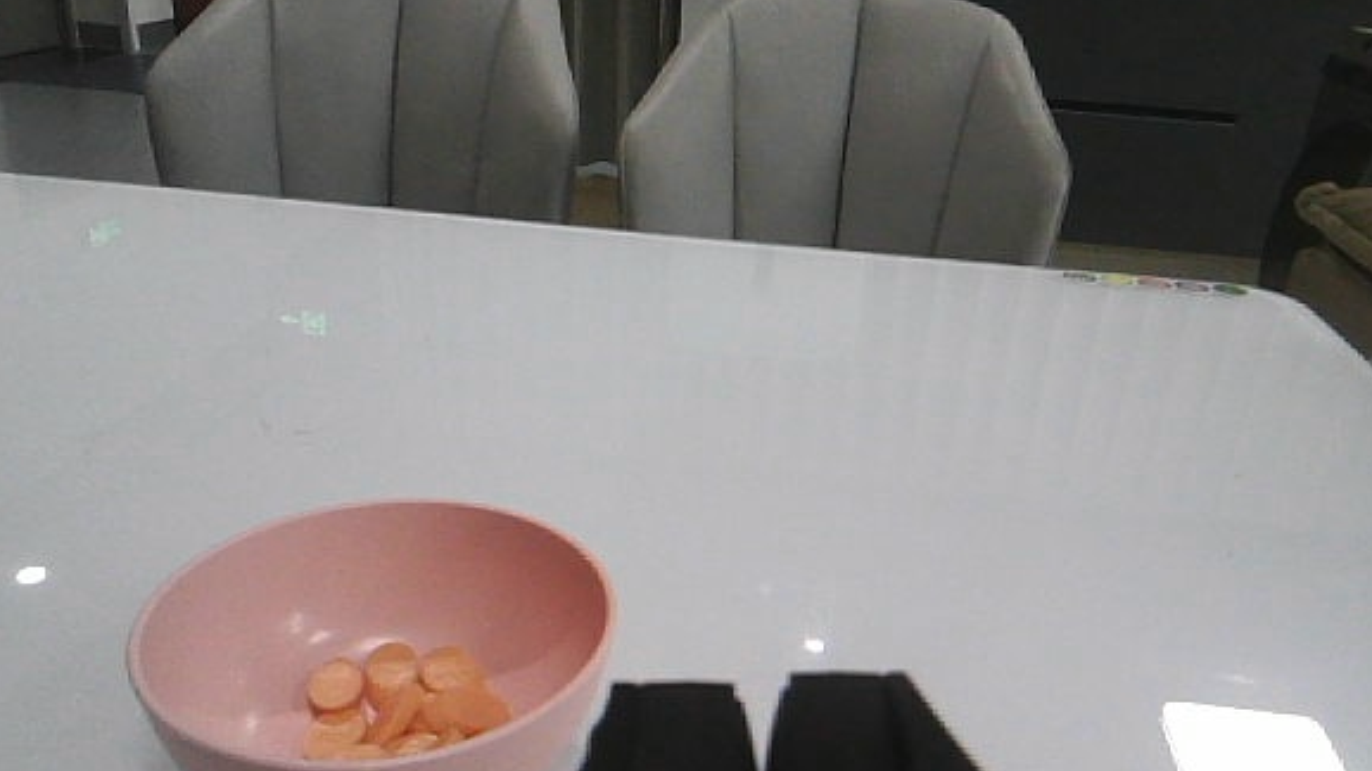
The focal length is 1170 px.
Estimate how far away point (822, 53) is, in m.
1.323
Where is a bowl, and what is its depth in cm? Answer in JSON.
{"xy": [305, 591], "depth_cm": 38.0}
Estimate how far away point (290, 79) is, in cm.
135.7
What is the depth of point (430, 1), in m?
1.361
